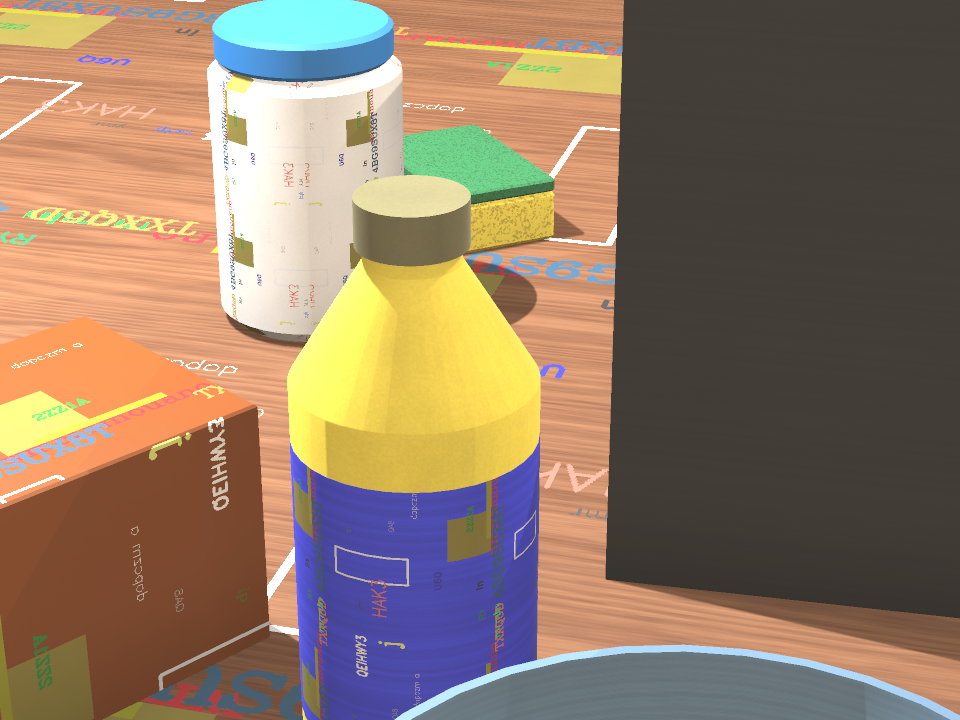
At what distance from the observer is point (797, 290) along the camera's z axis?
23.32 inches

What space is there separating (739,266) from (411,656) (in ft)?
0.53

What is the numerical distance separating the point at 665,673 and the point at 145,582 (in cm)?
16.9

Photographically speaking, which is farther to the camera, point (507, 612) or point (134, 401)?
point (134, 401)

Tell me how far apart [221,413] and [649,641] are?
152mm

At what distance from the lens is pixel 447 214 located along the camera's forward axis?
0.49m

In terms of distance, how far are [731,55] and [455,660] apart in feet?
0.62

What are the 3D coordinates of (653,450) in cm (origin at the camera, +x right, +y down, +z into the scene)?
(5.5, 2.8, 62.5)

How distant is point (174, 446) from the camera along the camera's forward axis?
1.853 feet

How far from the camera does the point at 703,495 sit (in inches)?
24.74

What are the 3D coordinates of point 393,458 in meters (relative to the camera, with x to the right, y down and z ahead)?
(-0.022, 0.025, 0.495)

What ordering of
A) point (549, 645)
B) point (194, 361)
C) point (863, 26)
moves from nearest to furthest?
point (863, 26) → point (549, 645) → point (194, 361)

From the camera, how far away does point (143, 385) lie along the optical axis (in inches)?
23.37

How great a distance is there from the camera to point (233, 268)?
2.655 ft

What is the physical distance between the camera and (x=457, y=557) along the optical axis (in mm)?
510

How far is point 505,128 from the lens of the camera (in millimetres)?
1057

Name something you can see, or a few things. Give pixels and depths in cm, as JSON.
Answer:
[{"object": "jar", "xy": [297, 151], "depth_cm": 77.3}]
